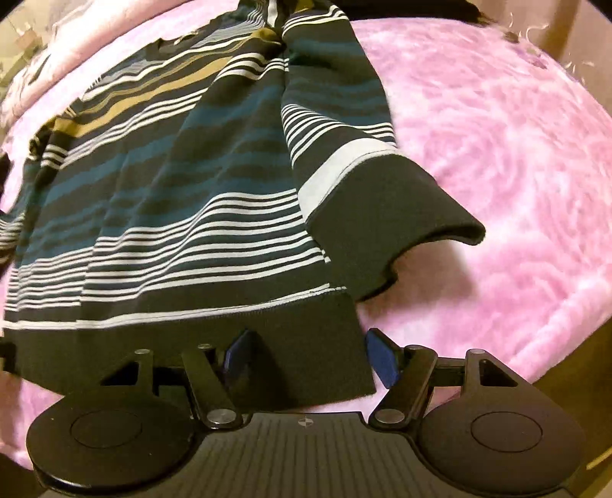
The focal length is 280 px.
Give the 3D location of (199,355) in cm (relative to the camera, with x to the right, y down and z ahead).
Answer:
(-3.4, 3.2, 8.8)

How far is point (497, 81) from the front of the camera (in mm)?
219

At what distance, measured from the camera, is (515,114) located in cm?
20.1

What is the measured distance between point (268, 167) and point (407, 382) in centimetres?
17.9

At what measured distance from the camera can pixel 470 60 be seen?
9.20 inches

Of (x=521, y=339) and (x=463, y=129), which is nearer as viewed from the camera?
(x=521, y=339)

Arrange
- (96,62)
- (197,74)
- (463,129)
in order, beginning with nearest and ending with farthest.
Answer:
(463,129) < (197,74) < (96,62)

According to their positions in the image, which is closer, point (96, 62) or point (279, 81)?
point (279, 81)

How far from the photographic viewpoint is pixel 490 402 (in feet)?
0.175

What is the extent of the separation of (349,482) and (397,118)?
253mm

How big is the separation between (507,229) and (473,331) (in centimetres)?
8.2

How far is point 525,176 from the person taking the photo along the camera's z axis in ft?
0.589

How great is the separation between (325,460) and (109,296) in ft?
0.713

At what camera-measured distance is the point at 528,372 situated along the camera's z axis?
0.130 meters

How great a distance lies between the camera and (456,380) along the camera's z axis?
78 mm

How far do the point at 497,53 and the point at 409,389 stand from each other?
41.9cm

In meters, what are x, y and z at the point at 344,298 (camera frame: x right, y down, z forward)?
(0.024, 0.022, 0.163)

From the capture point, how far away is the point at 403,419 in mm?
54

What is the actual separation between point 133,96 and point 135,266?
286 millimetres

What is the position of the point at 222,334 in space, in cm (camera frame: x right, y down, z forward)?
(-4.9, 4.5, 16.5)

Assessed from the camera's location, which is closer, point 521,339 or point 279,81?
point 521,339

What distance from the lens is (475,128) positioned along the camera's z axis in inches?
7.97

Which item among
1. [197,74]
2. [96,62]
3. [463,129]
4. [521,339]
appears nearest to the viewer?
[521,339]
